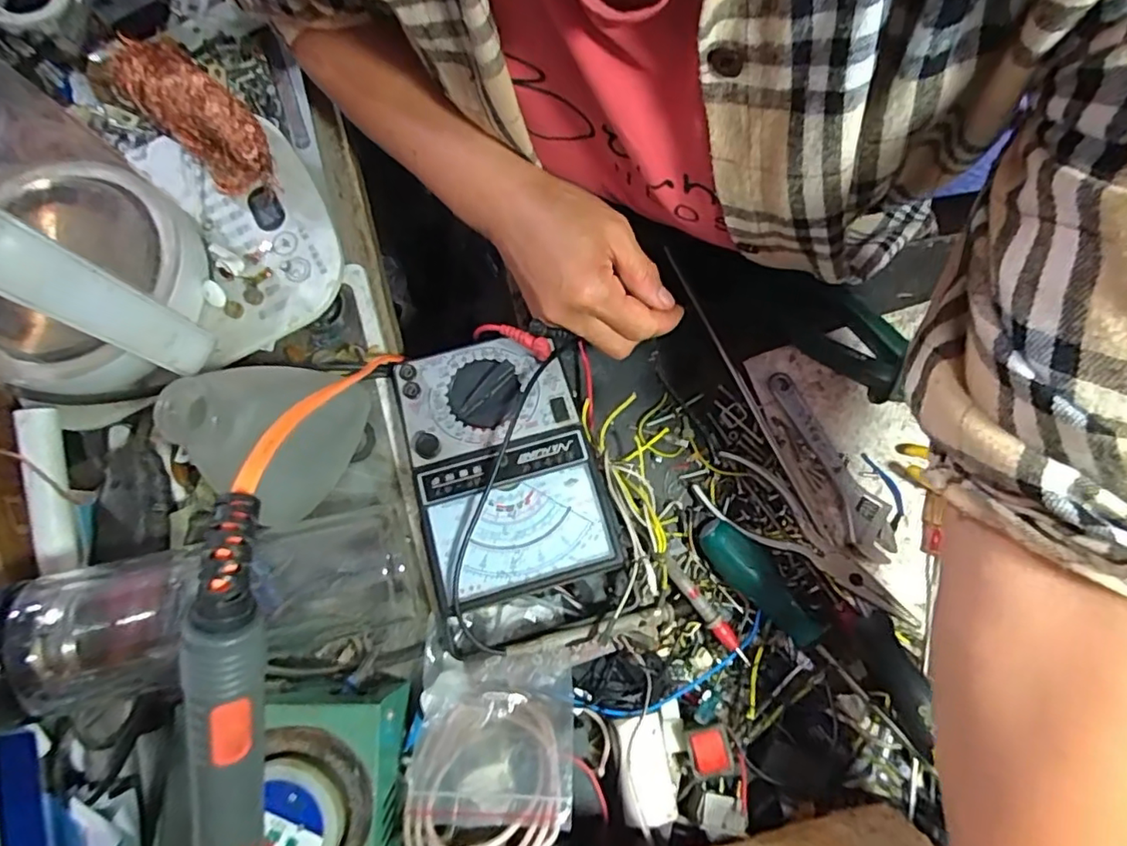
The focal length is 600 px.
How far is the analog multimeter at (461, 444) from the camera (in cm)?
38.3
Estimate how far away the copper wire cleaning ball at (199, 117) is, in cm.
39.2
